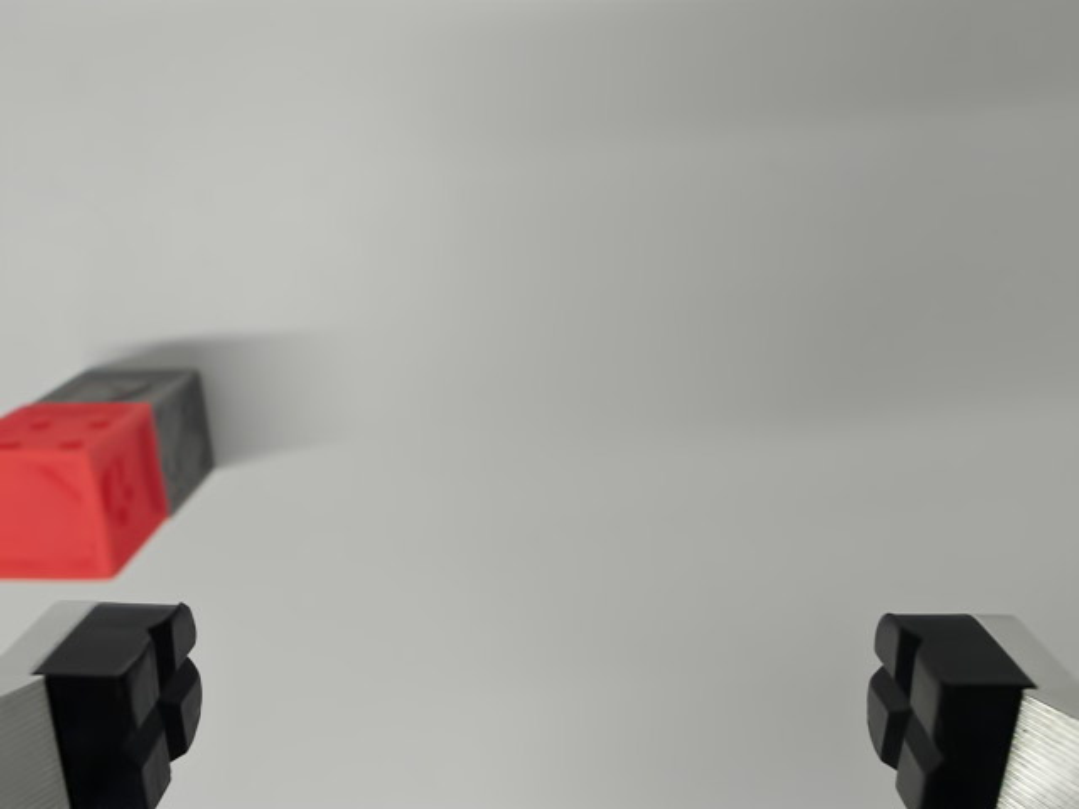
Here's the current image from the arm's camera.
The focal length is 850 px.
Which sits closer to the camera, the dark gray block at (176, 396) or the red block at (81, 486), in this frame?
The red block.

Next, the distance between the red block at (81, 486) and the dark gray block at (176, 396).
About 8.1cm.

